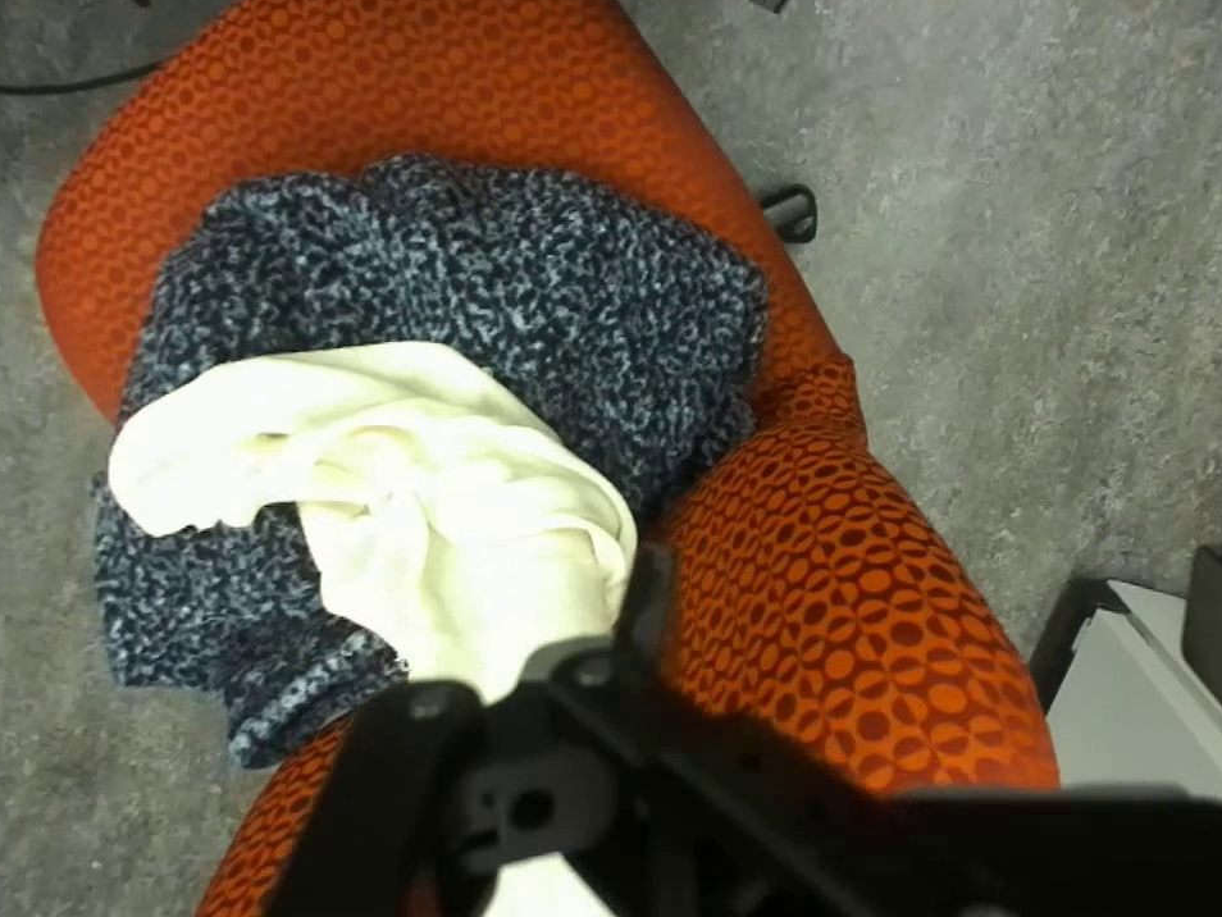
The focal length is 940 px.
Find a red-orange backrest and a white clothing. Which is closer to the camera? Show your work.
Red-orange backrest: at (872, 610), depth ≈ 38.2 cm
White clothing: at (475, 534), depth ≈ 55.0 cm
Depths: 38.2 < 55.0
Closer to the camera: red-orange backrest
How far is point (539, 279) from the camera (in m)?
0.600
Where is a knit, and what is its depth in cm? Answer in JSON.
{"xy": [564, 278], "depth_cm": 60.5}
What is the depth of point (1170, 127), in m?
1.211
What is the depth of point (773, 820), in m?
0.084
